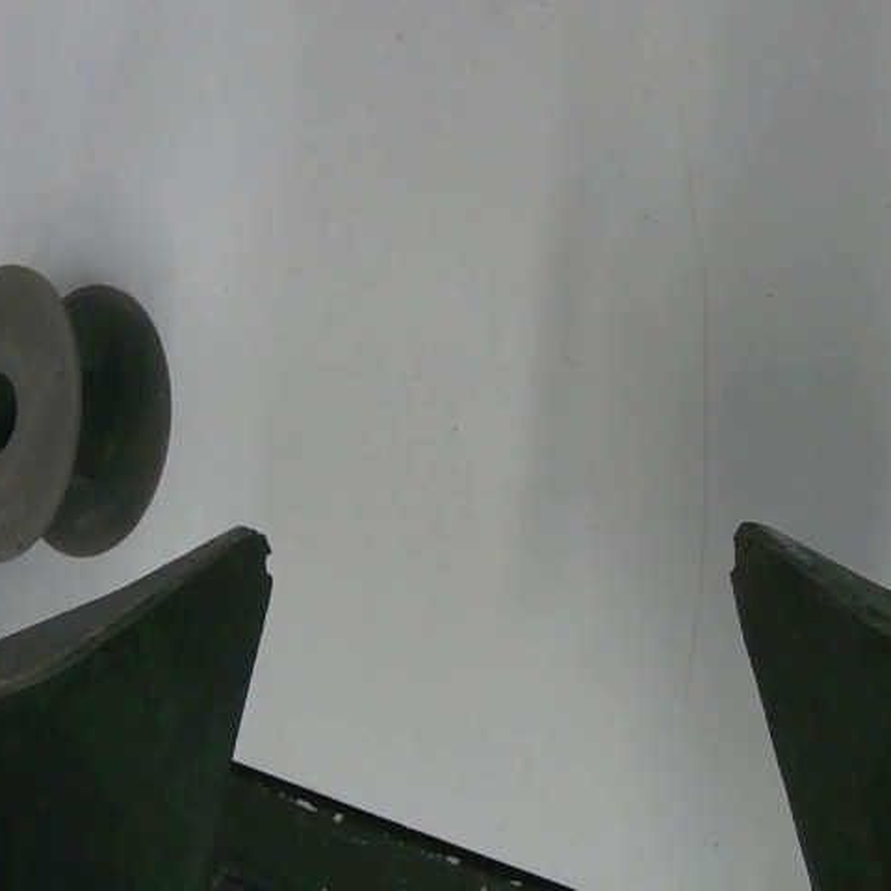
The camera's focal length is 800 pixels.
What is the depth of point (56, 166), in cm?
62.8
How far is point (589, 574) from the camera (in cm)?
36.6
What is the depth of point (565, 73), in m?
0.388
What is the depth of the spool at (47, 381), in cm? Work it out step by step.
True size ~ 16.3 cm
Edges: (47, 281), (47, 541)
Size in pixels = 541 - 281 = 260 px
Depth = focal length * true size / size in pixels = 800 * 16.3 / 260 = 50.2 cm
